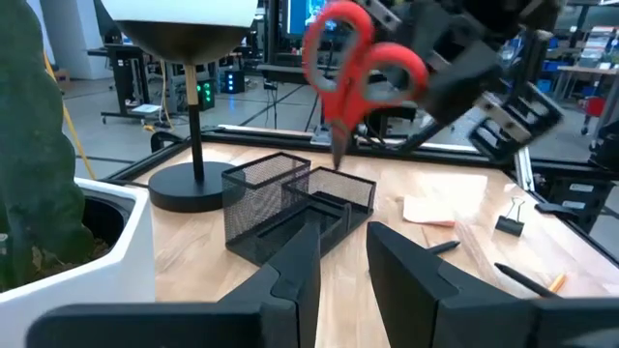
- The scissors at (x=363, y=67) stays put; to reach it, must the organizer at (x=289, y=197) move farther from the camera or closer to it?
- closer
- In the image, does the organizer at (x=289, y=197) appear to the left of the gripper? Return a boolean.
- true
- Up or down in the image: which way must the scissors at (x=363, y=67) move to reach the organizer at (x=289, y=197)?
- down
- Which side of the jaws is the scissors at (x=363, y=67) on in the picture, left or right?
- right
